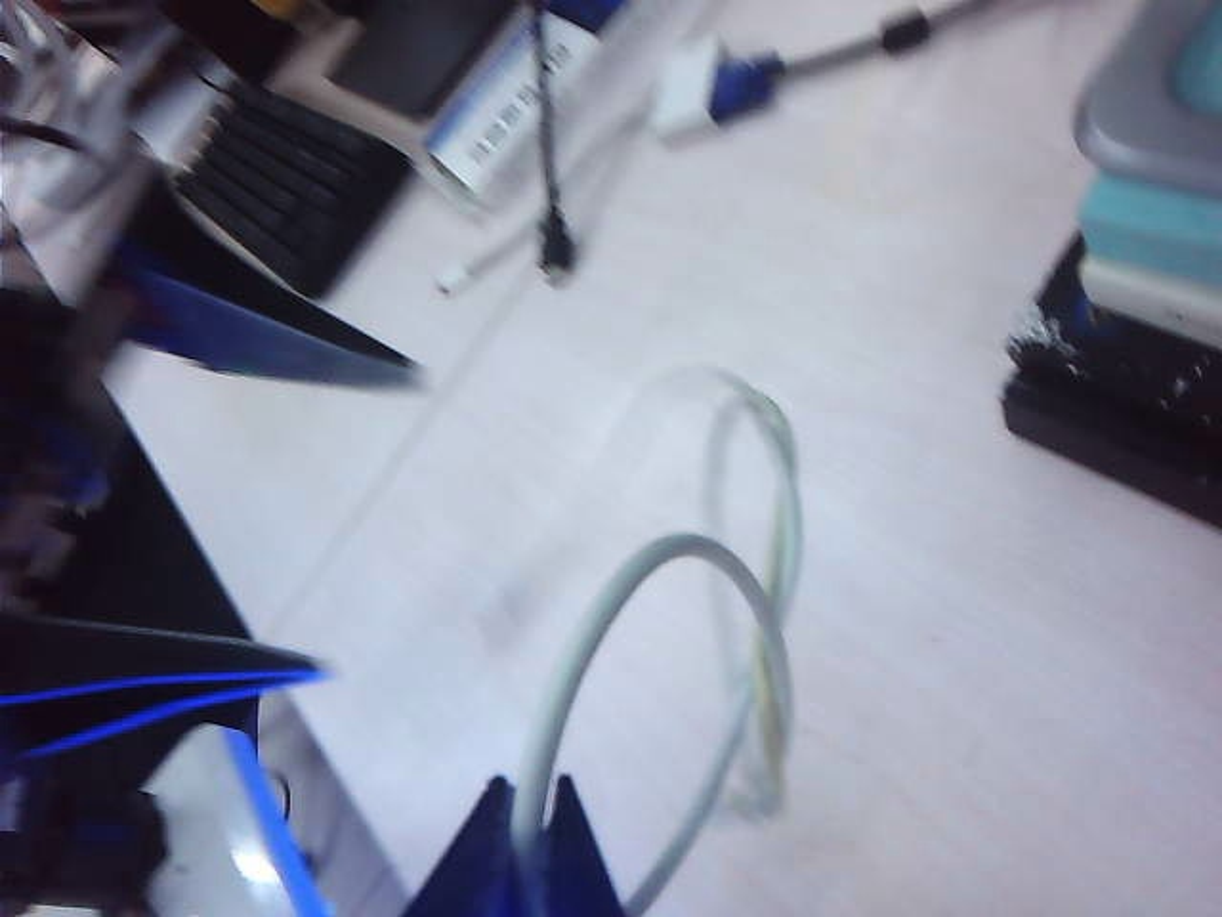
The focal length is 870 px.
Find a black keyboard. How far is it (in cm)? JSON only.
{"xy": [291, 180], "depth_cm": 74.0}
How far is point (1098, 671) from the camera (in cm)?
29.3
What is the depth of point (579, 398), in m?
0.486
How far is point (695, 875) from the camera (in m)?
0.339
